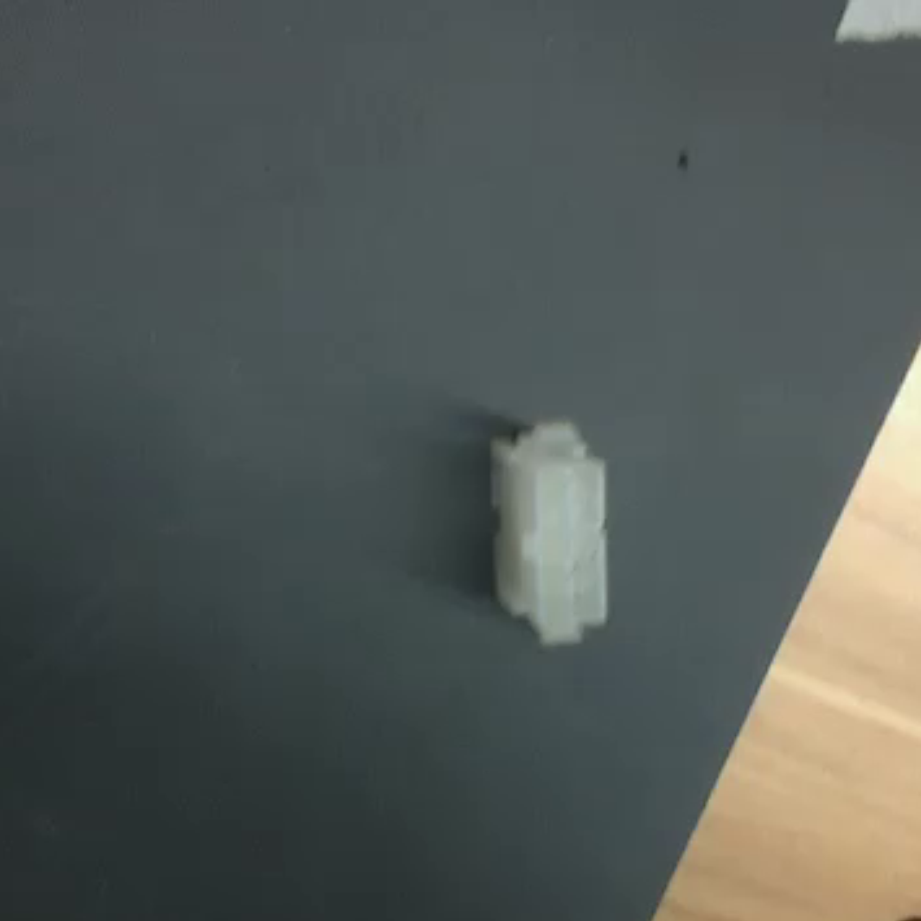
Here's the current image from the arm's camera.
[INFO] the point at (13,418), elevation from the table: 0 mm.
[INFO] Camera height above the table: 231 mm.
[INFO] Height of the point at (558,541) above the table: 22 mm.
